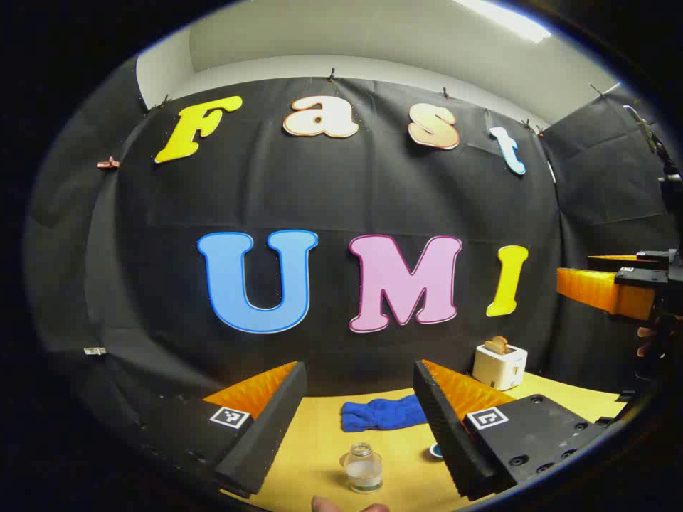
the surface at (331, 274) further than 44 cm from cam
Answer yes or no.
yes
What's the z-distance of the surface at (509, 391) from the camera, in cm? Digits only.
52.2
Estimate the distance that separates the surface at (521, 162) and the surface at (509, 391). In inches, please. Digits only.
43.1
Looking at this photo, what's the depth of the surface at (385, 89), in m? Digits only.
0.657
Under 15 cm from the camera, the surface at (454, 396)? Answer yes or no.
yes
